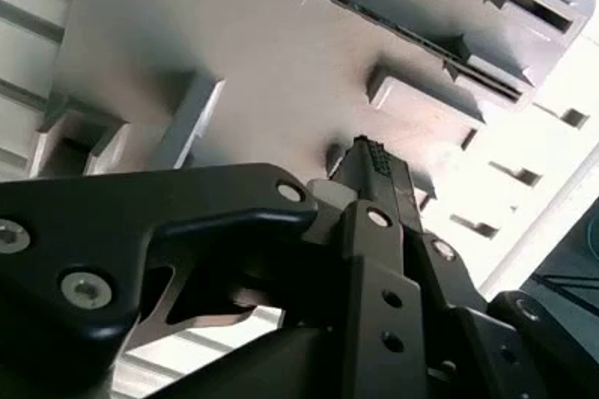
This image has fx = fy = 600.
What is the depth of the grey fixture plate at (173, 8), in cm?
26.9
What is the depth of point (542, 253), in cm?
35.6
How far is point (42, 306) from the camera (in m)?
0.07
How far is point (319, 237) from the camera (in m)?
0.12
